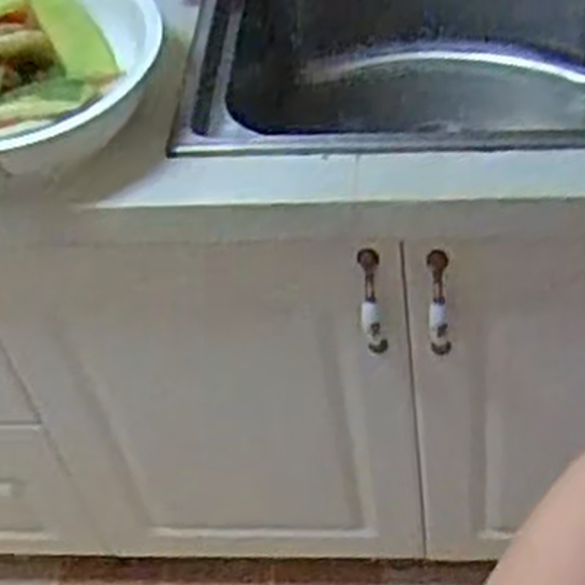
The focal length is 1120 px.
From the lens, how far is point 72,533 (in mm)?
1339

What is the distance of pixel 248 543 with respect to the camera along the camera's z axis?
1333 mm

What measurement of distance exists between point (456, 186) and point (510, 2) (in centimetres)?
38.0

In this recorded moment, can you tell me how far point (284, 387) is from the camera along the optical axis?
3.606 feet

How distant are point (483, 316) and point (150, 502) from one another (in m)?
0.51

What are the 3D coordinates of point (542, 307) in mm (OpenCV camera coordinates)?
(213, 13, 942)

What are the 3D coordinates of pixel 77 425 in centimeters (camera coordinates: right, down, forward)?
(-22.3, 13.9, 117.6)

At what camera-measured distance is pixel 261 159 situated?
2.926 feet

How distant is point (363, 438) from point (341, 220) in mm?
346

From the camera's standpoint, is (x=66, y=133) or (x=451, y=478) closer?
(x=66, y=133)

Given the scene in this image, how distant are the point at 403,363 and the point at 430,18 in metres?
0.38

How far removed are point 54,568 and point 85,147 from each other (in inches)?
31.47

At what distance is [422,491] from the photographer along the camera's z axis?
1.20 metres

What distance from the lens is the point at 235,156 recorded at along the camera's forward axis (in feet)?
2.96

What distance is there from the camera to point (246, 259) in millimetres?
917

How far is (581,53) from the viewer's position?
116.4 centimetres

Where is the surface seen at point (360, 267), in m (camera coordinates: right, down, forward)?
(0.056, -0.021, 0.923)

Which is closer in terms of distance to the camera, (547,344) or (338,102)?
(547,344)

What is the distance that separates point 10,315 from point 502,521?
0.57m

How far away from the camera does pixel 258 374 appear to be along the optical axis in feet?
3.54

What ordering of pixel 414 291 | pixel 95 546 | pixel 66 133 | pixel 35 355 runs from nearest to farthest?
pixel 66 133 < pixel 414 291 < pixel 35 355 < pixel 95 546

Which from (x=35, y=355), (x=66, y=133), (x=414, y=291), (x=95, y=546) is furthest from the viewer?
(x=95, y=546)

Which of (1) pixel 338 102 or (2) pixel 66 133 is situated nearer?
(2) pixel 66 133
